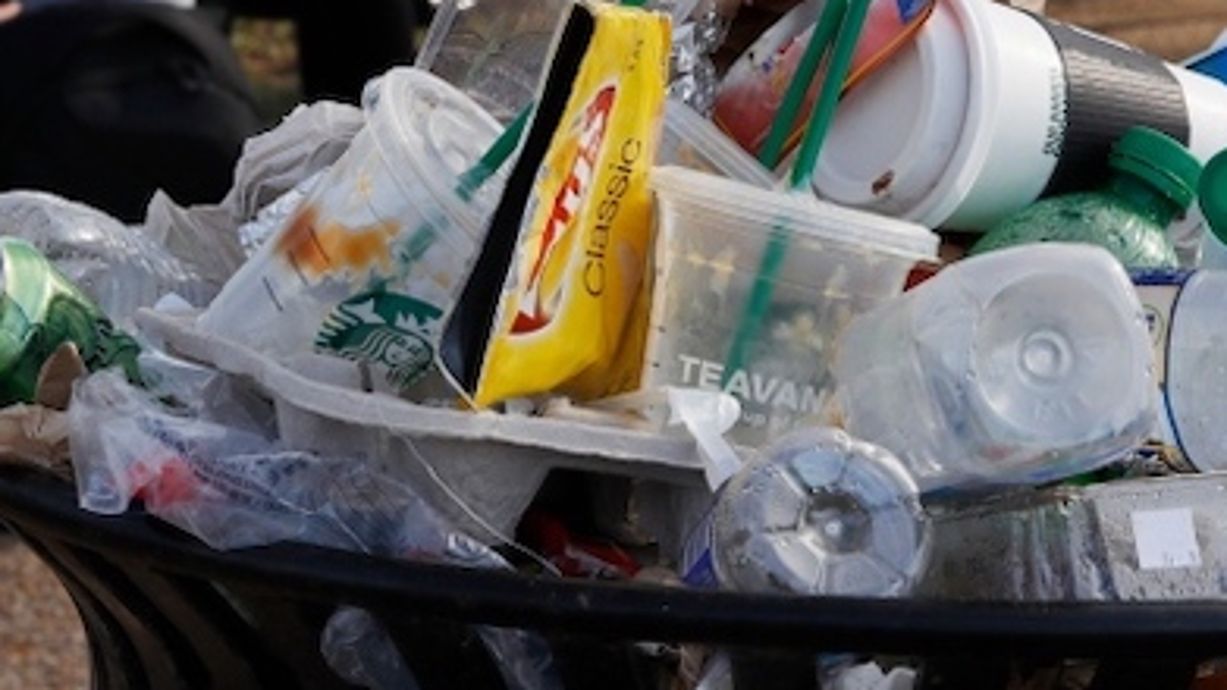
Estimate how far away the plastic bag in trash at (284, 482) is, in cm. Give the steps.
Opposite edges: (68, 419), (504, 567)
Actual size ≈ 25.2 cm
Size in the image = sqrt((504 - 68)^2 + (567 - 419)^2) = 460 px
Focal length ≈ 3420 px
Depth = focal length * actual size / size in the image = 3420 * 25.2 / 460 = 187.4 cm
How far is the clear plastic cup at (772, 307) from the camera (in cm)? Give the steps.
Opposite edges: (652, 258), (934, 258)
Actual size ≈ 15.6 cm
Size in the image = 934 - 652 = 282 px
Depth = focal length * actual size / size in the image = 3420 * 15.6 / 282 = 189.2 cm
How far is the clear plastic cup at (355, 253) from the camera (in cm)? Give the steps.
Opposite edges: (431, 74), (305, 373)
Actual size ≈ 18.3 cm
Size in the image = sqrt((431 - 305)^2 + (373 - 74)^2) = 324 px
Depth = focal length * actual size / size in the image = 3420 * 18.3 / 324 = 193.2 cm
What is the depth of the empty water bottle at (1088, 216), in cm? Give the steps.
Opposite edges: (976, 242), (1178, 263)
Actual size ≈ 11.8 cm
Size in the image = sqrt((1178 - 976)^2 + (263 - 242)^2) = 203 px
Depth = focal length * actual size / size in the image = 3420 * 11.8 / 203 = 198.8 cm
